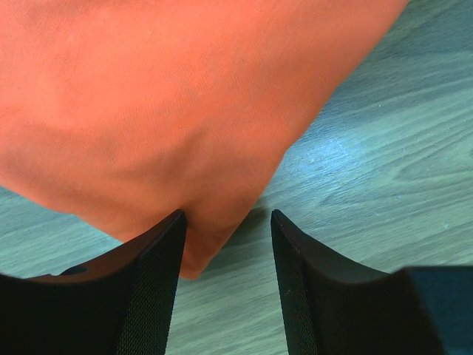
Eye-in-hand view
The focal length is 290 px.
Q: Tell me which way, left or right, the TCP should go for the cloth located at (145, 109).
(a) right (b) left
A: b
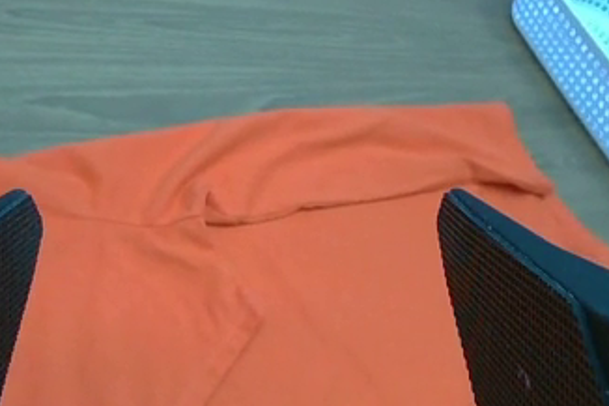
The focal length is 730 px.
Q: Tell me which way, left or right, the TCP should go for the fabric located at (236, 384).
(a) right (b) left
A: b
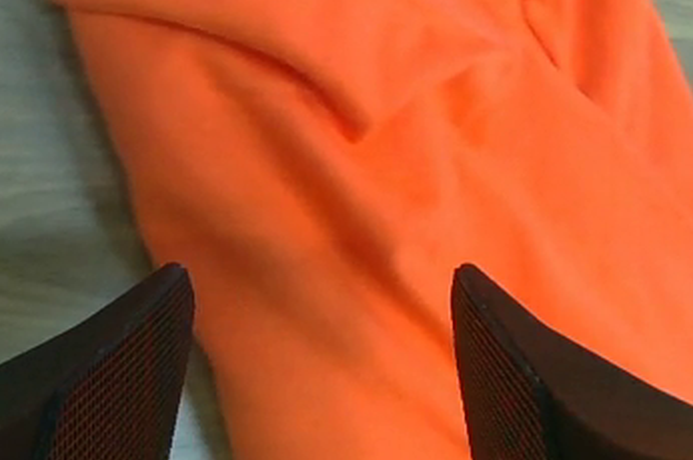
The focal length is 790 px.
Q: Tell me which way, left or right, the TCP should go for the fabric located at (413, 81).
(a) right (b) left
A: a
